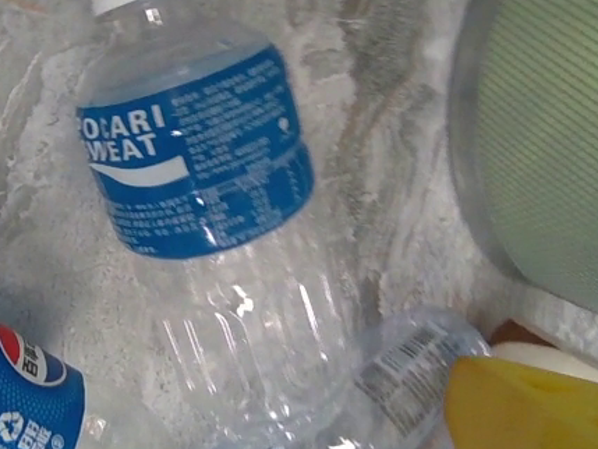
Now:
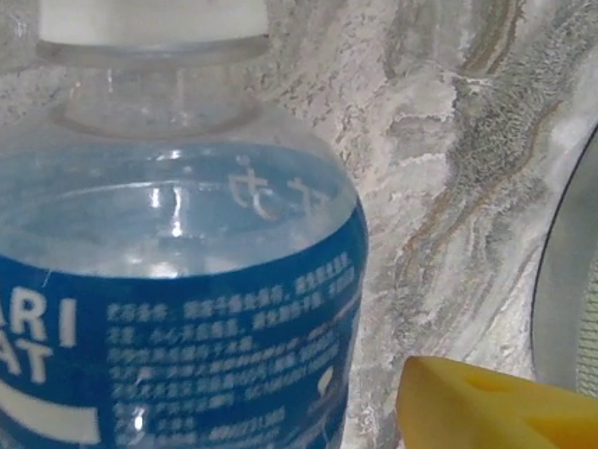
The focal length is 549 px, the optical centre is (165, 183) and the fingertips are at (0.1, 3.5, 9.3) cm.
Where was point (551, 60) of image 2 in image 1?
[405, 1]
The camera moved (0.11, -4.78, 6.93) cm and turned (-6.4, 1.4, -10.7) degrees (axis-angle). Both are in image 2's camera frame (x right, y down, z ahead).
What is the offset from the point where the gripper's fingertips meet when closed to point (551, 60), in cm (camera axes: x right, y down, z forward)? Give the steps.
Match in image 1: (405, 1)
Lens distortion: small
Without the rotation = (405, 1) rotated by (6.4, -1.4, 10.7) degrees = (434, -18)
Shift in x = 434 − 551 = -117 px
Pixels from centre = 434 − 165 = 269 px
Depth = (focal length × move right − pixels from centre × move ahead) ÷ shift = (549 × 0.11 − 269 × 6.93) ÷ (-117) = (60.39 − 1864.17) ÷ (-117) = -1803.78 ÷ (-117) = 15.4 cm
Right of the camera ≈ 11.0 cm
Down from the camera ≈ -3.5 cm
From the fingertips = (right, down, depth) − fingertips = (11.0, -3.5, 15.4) − (0.1, 3.5, 9.3) = (10.9, -7.0, 6.1) cm
Is that point where the fingertips would close? no
